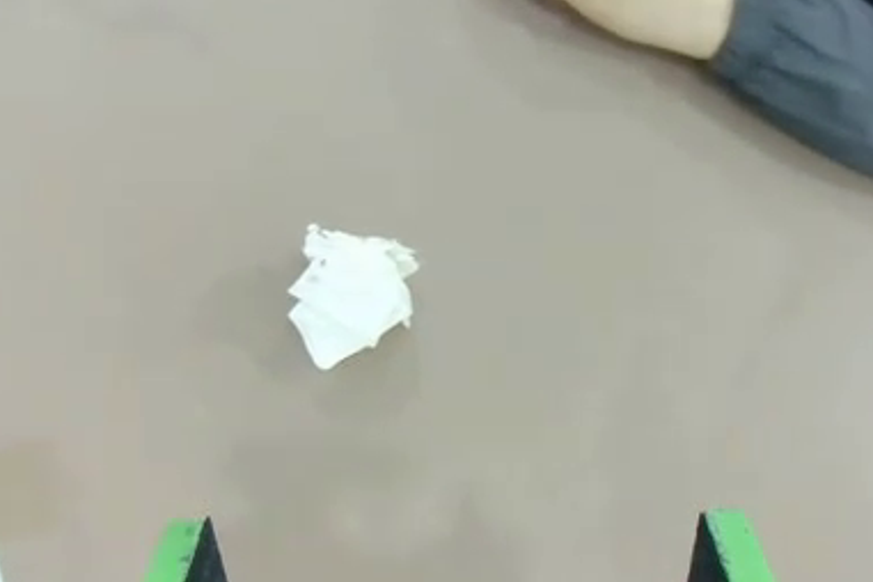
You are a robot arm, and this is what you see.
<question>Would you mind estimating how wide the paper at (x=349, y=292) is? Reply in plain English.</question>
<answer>The real width of the paper at (x=349, y=292) is roughly 2.3 in.</answer>
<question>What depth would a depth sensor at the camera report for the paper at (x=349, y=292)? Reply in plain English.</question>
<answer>Looking through the camera, the paper at (x=349, y=292) is about 15.4 in away.</answer>
